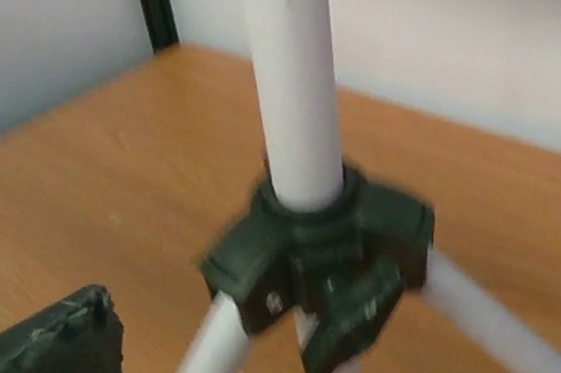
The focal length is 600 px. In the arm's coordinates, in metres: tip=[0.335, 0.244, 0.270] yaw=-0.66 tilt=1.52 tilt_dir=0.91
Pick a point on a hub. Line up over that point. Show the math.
Hub: at (314, 261)
Spot straight below the gripper: below the image
Error right in the image: about -0.015 m
Error up in the image: about 0.045 m
Image right, in the arm's axes = (cos(yaw), sin(yaw)) = (cos(-0.66), sin(-0.66)) = (0.790, -0.613)
Image up, in the arm's axes = (-sin(yaw), cos(yaw)) = (0.613, 0.790)
Move = error right * image right + error up * image up = -0.015 * (0.790, -0.613) + 0.045 * (0.613, 0.790) = (0.016, 0.045) m
Target = tip + move = (0.335, 0.244) + (0.016, 0.045) = (0.351, 0.289) m
Length of the move = sqrt(0.016^2 + 0.045^2) = 0.048 m
Lined up before the move (within 0.02 m)? 0.048 >= 0.02, so no
